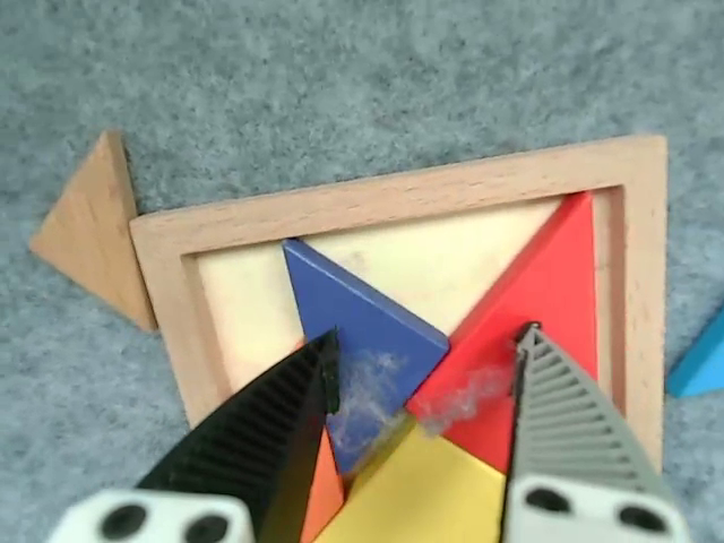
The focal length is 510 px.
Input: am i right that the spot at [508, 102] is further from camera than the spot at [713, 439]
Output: No.
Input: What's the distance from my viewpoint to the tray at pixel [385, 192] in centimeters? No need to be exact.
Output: 11 cm.
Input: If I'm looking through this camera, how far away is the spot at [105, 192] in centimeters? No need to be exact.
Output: 11 cm.
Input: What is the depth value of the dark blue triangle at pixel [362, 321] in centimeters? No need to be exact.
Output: 12 cm.
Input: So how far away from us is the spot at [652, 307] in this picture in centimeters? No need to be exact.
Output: 12 cm.
